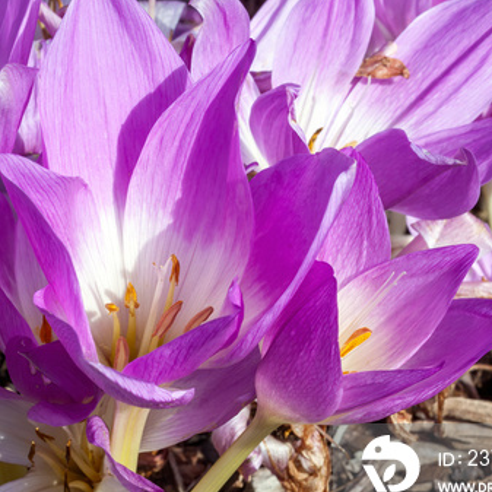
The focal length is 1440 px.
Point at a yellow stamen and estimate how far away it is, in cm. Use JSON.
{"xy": [133, 314], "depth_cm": 25.5}
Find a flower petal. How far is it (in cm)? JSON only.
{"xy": [191, 193], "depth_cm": 25.4}
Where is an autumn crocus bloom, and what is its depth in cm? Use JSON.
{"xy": [154, 210], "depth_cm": 25.9}
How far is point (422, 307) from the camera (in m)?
0.249
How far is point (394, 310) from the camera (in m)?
0.253
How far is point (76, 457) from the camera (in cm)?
28.0
